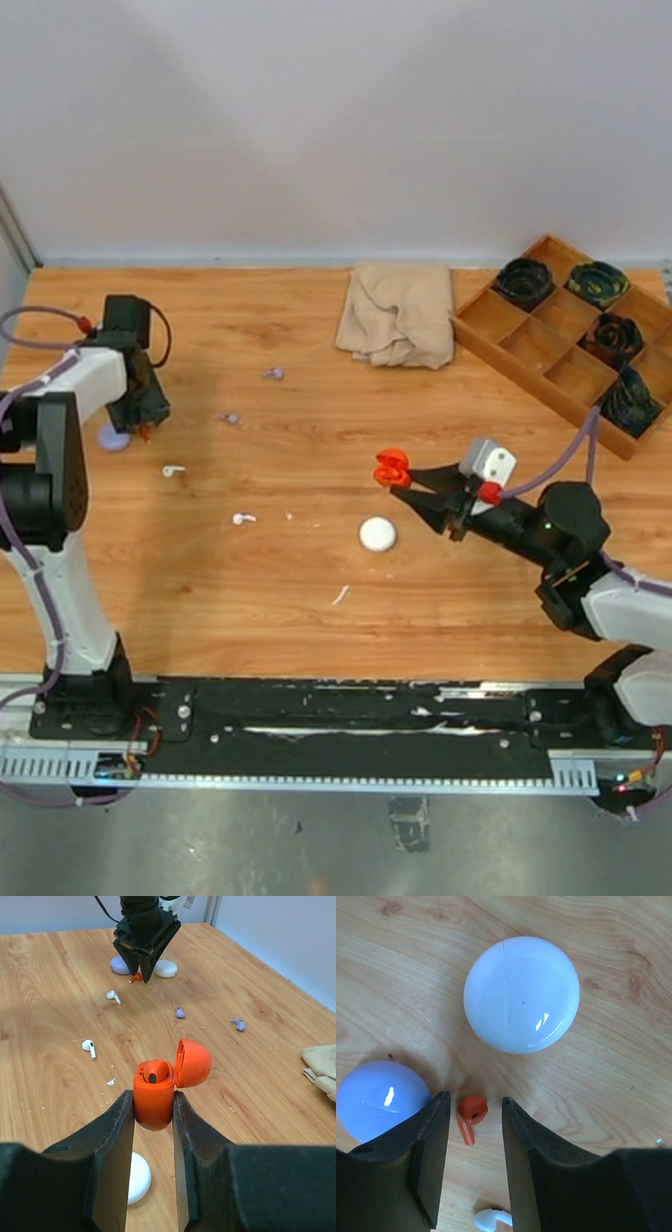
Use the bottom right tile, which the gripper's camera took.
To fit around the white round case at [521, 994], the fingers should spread 0.049 meters.
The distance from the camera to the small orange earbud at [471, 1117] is 0.150 meters.
